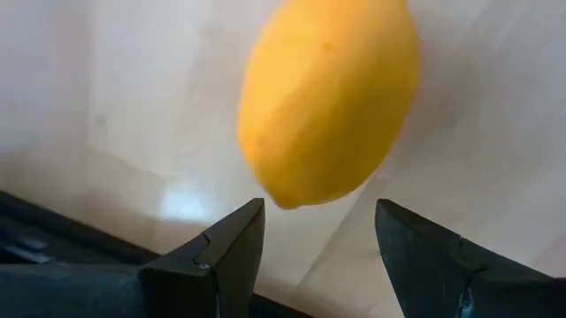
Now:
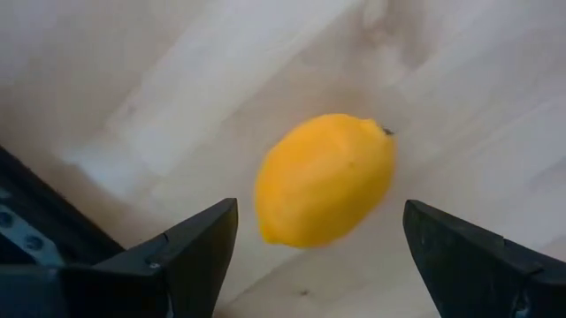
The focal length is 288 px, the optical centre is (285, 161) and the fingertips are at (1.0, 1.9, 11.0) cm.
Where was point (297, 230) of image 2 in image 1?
[299, 179]
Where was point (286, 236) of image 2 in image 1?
[290, 193]
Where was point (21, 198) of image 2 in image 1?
[58, 243]
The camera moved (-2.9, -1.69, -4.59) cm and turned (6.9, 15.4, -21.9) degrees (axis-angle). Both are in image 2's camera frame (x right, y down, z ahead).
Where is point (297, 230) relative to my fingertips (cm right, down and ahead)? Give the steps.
In image 1: (299, 179)
Lens distortion: small
Corrected for the turn = (299, 179) rotated by (-6.9, -15.4, 21.9) degrees = (207, 204)
Disparity in x = 207 - 297 = -90 px
Pixels from centre = 207 - 285 = -78 px
Depth = (focal length · move right - pixels from centre · move ahead) / disparity = (288 · (-2.9) - (-78) · (-4.59)) / (-90) = (-835.2 - 358.02) / (-90) = -1193.22 / (-90) = 13.3 cm
Right of the camera = (x - centre x) · depth / focal length = (297 - 285) · 13.3 / 288 = 0.6 cm
Down from the camera = (y - centre y) · depth / focal length = (230 - 161) · 13.3 / 288 = 3.2 cm
From the fingertips = (right, down, depth) - fingertips = (0.6, 3.2, 13.3) - (1.0, 1.9, 11.0) = (-0.4, 1.3, 2.3) cm
Between the fingers? no
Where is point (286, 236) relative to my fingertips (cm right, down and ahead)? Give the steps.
In image 1: (290, 193)
Lens distortion: small
Corrected for the turn = (290, 193) rotated by (-6.9, -15.4, 21.9) degrees = (192, 214)
Disparity in x = 192 - 286 = -94 px
Pixels from centre = 192 - 285 = -93 px
Depth = (focal length · move right - pixels from centre · move ahead) / disparity = (288 · (-2.9) - (-93) · (-4.59)) / (-94) = (-835.2 - 426.87) / (-94) = -1262.07 / (-94) = 13.4 cm
Right of the camera = (x - centre x) · depth / focal length = (286 - 285) · 13.4 / 288 = 0.0 cm
Down from the camera = (y - centre y) · depth / focal length = (236 - 161) · 13.4 / 288 = 3.5 cm
From the fingertips = (right, down, depth) - fingertips = (0.0, 3.5, 13.4) - (1.0, 1.9, 11.0) = (-1.0, 1.6, 2.4) cm
Between the fingers? no
